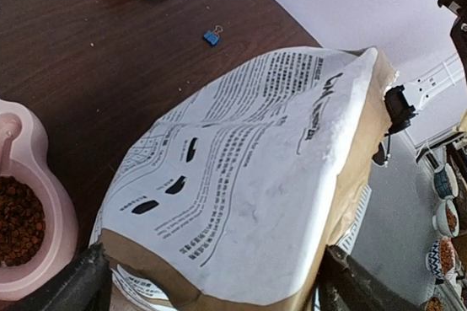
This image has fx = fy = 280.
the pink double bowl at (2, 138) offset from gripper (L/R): 8.6 in to the left
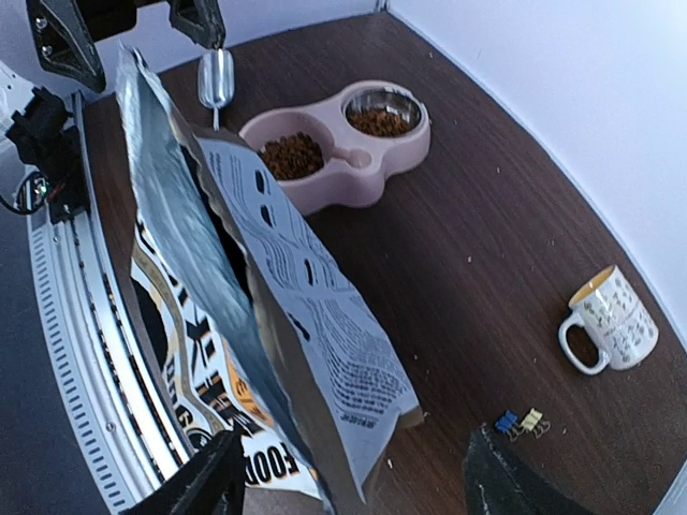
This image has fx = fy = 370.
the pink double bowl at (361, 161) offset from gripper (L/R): 0.5 in to the right
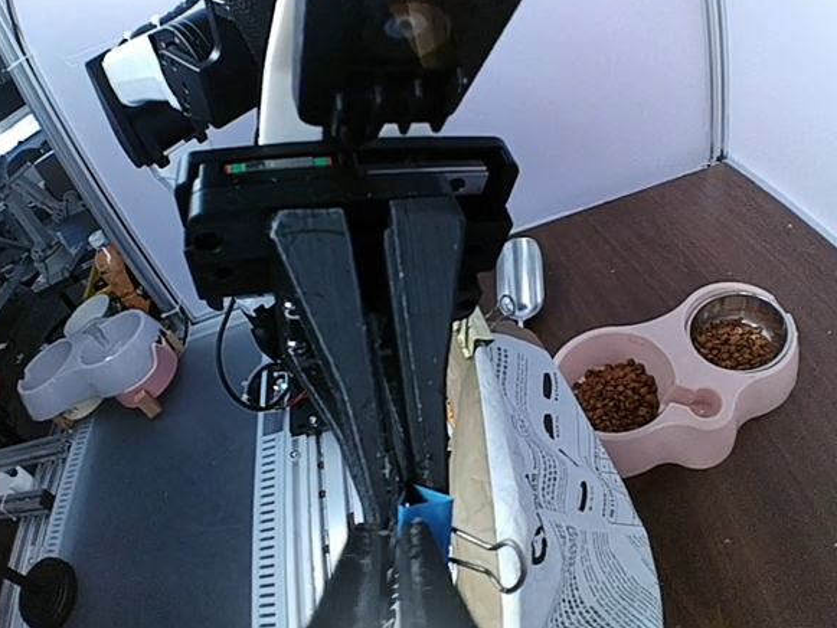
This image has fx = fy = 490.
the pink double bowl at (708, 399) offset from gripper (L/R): 11.8 in to the right
